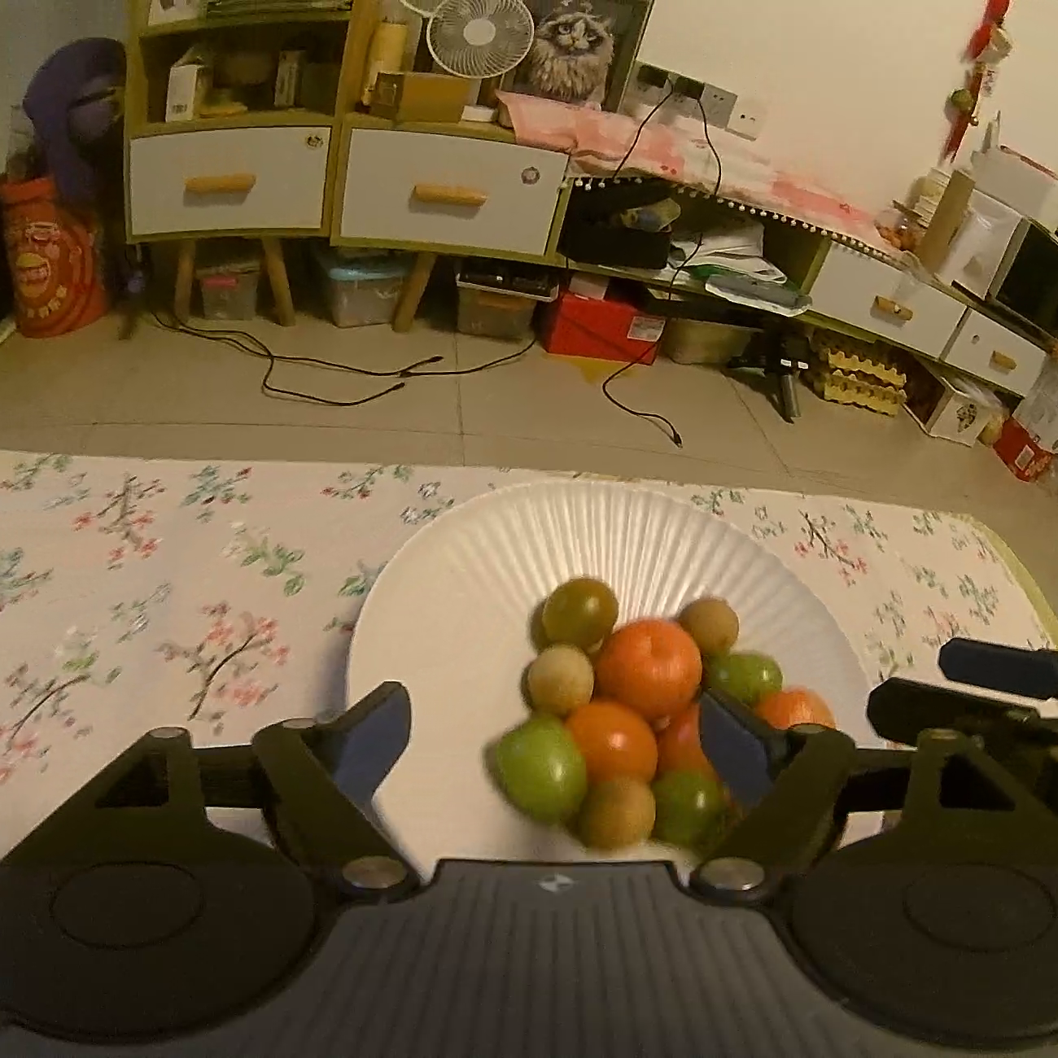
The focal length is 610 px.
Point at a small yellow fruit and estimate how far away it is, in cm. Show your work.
Location: (561, 677)
Edge pixels: (526, 681), (594, 681)
Apparent span = 594 − 526 = 68 px
True span ≈ 2.6 cm
Distance = focal length × true span / apparent span = 610 × 2.6 / 68 = 23.3 cm
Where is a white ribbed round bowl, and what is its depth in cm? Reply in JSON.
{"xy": [443, 626], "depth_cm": 22.0}
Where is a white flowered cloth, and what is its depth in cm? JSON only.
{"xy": [100, 601], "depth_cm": 21.1}
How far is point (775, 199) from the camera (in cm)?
92.6
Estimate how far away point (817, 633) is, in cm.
25.3
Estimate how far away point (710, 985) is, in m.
0.044
